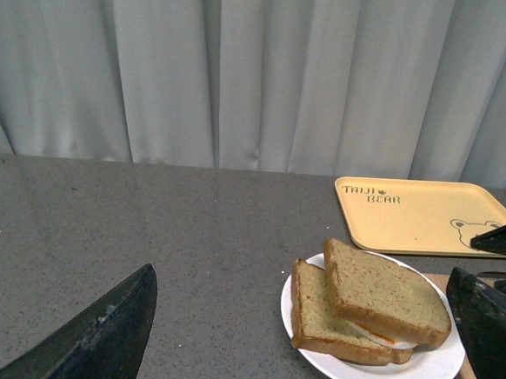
Looking through the gripper camera, what's the vertical distance between the gripper's aim line and the plate seen at <430, 369>? (in m) Roughly is fine. Answer in JSON. Use signs: + is up.
=> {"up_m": -0.24}
I'd like the distance from the camera to the plate seen at <430, 369>. (in m) Roughly is fine. Answer in JSON.
=> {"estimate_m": 0.35}
Which way is the plate seen at <430, 369> from the fingertips, left or right, and how far? (in m) Roughly is fine. Answer in JSON. Positive means right.
=> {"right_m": 0.15}
